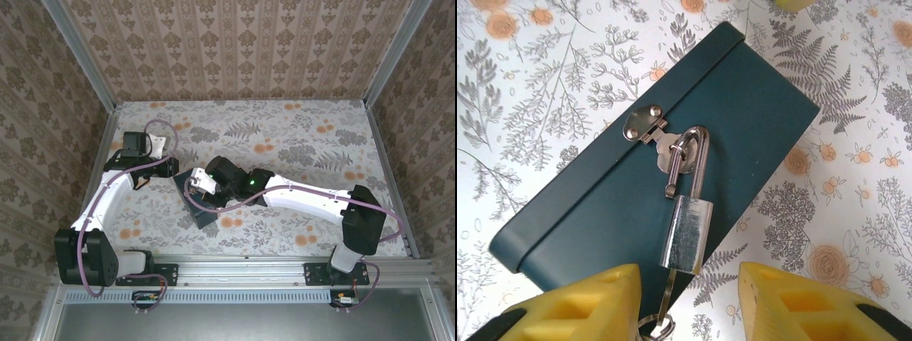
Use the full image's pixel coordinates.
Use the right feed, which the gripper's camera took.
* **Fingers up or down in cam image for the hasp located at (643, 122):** up
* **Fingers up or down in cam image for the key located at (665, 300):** down
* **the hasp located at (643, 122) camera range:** 13 cm
